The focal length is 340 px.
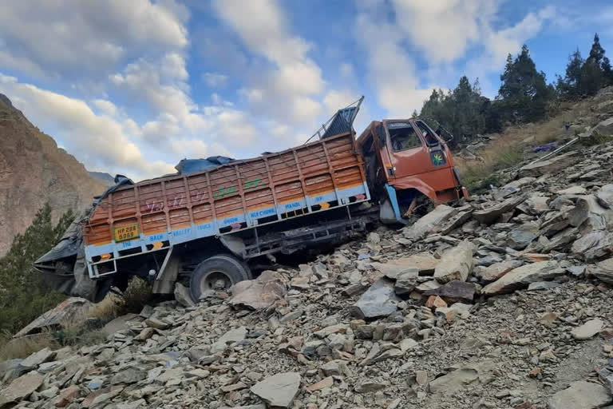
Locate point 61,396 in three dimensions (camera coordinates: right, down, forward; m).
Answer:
(-2.66, 2.08, 3.72)

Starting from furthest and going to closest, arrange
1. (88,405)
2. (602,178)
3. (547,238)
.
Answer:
(602,178), (547,238), (88,405)

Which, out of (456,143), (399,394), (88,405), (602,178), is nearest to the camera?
(399,394)

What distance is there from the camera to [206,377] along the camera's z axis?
133 inches

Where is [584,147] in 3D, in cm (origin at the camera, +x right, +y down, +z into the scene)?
(655, -134, 807)

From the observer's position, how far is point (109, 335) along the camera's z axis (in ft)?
18.2

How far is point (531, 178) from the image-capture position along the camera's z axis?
6.97 m

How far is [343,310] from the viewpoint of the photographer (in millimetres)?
3906

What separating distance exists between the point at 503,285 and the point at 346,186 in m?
3.84

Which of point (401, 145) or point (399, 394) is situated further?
point (401, 145)

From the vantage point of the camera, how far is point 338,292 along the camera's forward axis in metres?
4.46

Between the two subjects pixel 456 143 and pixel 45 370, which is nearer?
pixel 45 370

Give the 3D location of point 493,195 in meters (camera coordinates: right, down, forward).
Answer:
(3.58, -0.18, 6.57)

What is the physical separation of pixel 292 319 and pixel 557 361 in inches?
106

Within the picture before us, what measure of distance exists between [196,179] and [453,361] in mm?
5675

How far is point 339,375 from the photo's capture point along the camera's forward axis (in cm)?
276

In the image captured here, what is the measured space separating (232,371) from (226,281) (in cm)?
342

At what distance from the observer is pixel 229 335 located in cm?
427

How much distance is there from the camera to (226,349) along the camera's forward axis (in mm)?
3877

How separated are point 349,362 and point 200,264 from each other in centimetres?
438

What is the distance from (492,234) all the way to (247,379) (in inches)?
149

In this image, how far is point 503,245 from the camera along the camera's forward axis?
4.39 metres

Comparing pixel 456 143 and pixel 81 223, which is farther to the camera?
pixel 456 143
